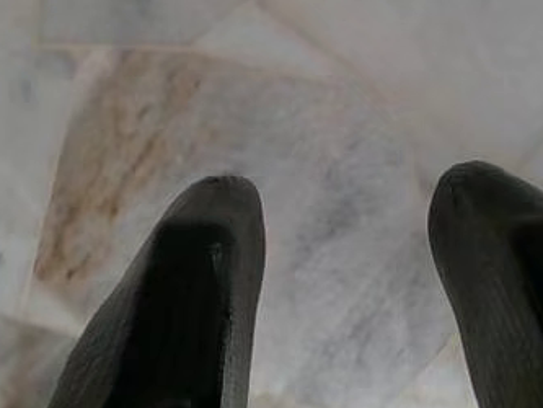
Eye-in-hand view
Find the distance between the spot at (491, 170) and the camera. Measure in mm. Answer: 96 mm
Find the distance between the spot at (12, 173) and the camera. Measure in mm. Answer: 753 mm
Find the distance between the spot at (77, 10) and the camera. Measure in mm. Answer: 736 mm
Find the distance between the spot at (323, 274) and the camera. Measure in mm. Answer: 689 mm
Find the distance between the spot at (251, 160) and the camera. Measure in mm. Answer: 700 mm
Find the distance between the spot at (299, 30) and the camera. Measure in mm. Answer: 687 mm
